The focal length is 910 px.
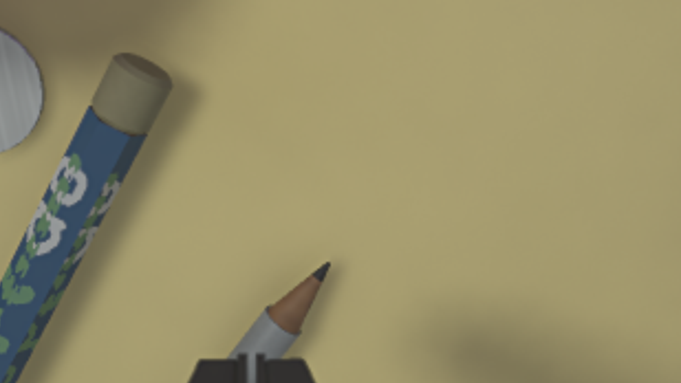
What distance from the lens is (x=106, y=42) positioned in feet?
0.49

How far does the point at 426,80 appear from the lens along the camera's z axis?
6.27 inches

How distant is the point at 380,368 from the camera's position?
0.587ft

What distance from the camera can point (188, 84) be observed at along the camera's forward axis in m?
0.15

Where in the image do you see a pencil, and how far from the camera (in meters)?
(40, 269), 0.153 meters

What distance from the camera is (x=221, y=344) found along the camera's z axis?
17.3 centimetres

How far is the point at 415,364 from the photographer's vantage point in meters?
0.18

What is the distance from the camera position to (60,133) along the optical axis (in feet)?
0.51

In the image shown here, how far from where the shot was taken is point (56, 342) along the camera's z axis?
16.9cm
